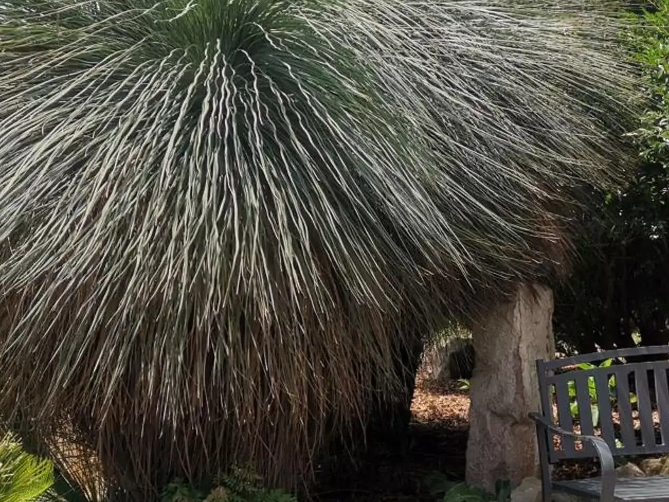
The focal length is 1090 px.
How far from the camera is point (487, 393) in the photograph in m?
4.39

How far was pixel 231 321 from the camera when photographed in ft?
11.1

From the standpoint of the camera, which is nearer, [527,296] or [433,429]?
[527,296]

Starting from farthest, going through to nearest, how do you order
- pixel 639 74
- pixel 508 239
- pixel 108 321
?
pixel 639 74 > pixel 508 239 > pixel 108 321

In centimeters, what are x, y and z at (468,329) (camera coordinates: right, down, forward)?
(55, 32, 445)

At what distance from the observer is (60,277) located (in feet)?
11.2

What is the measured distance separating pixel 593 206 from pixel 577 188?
320mm

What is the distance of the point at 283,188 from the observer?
11.6 feet

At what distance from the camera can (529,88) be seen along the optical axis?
4255mm

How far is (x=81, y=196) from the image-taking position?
350 cm

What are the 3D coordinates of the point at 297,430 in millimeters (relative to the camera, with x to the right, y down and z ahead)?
(-120, 599, 3660)

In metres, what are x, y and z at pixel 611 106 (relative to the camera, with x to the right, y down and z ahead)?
(1.20, -0.63, 4.67)

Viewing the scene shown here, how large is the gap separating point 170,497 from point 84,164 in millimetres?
1119

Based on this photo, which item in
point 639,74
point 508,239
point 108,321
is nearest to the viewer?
point 108,321

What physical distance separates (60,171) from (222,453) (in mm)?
1055

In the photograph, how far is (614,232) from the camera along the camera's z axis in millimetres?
4970

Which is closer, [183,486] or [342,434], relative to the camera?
[183,486]

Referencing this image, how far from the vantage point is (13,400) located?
3.65 metres

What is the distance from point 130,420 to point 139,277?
0.50m

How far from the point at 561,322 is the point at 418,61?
2.22 meters

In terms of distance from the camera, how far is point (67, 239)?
345cm

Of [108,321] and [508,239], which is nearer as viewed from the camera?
[108,321]

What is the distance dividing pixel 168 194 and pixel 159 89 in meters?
0.42
